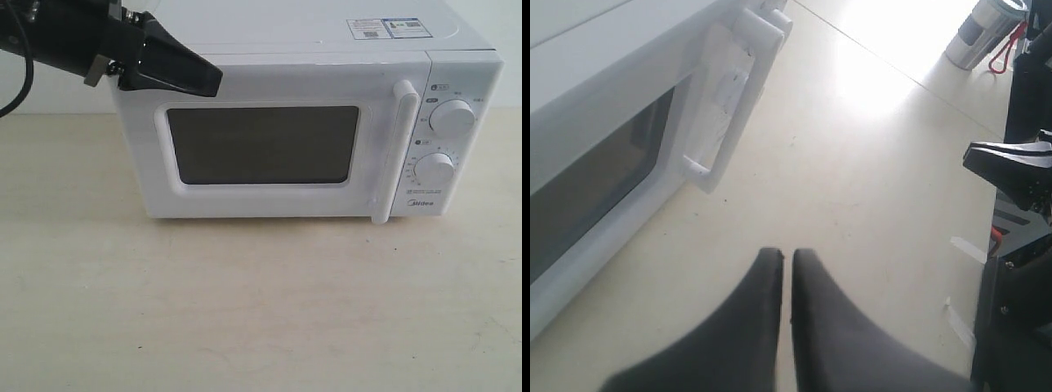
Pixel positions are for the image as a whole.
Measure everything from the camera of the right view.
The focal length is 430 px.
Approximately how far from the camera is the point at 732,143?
382 millimetres

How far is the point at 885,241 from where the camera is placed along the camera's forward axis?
21.06 inches

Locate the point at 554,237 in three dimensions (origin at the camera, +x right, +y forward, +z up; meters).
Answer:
(-0.161, 0.299, -0.028)

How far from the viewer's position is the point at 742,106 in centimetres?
34.5

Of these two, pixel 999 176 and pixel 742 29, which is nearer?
pixel 742 29

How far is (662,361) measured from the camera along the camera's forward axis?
6.3 cm

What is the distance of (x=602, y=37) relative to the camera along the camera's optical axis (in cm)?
20.7

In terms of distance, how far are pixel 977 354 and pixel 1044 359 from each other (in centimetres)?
7.5

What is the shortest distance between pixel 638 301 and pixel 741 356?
0.356m

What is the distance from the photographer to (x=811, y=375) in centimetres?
6.8

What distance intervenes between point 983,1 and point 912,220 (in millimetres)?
480

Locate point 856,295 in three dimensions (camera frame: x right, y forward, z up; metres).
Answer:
(0.072, 0.477, -0.109)

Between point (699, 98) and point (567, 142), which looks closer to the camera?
point (567, 142)

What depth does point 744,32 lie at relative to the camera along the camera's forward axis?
30.2 cm

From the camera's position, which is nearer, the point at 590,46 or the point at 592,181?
the point at 590,46

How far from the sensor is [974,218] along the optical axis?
2.028ft

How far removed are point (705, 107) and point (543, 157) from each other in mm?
184
